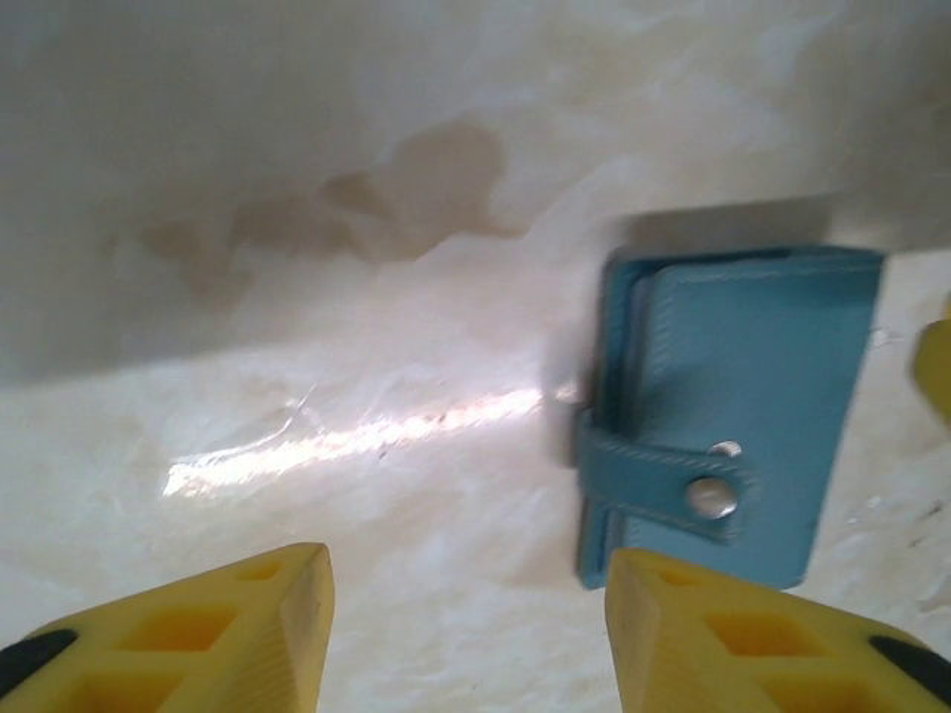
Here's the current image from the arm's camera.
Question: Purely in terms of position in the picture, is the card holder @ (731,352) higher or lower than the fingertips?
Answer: higher

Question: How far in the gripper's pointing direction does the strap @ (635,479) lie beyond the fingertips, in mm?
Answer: roughly 46 mm

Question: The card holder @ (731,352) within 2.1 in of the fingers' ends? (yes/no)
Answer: no

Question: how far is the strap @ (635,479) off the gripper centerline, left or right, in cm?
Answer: right by 4.0 cm

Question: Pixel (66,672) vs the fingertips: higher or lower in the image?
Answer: lower

